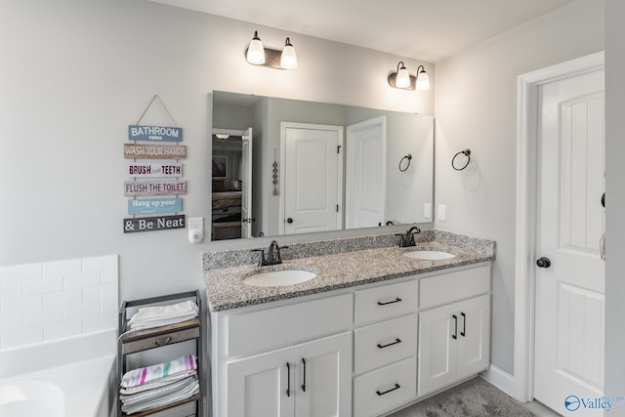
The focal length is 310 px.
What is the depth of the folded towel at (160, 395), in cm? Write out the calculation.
Edge pixels: (121, 407), (199, 385)
Actual size ~ 37.6 cm
Apparent size = sqrt((199 - 121)**2 + (407 - 385)**2) = 81 px
Depth = focal length * actual size / apparent size = 310 * 37.6 / 81 = 143.9 cm
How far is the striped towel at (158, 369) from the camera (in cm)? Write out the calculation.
Edge pixels: (121, 381), (196, 360)
Actual size ~ 38.3 cm
Apparent size = sqrt((196 - 121)**2 + (381 - 360)**2) = 78 px
Depth = focal length * actual size / apparent size = 310 * 38.3 / 78 = 152.2 cm
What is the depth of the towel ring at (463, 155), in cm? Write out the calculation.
Edge pixels: (461, 150), (461, 170)
Actual size ~ 15.5 cm
Apparent size = 170 - 150 = 20 px
Depth = focal length * actual size / apparent size = 310 * 15.5 / 20 = 240.2 cm
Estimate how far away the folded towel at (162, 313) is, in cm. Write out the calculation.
Edge pixels: (127, 322), (199, 310)
Actual size ~ 36.3 cm
Apparent size = sqrt((199 - 127)**2 + (322 - 310)**2) = 73 px
Depth = focal length * actual size / apparent size = 310 * 36.3 / 73 = 154.2 cm
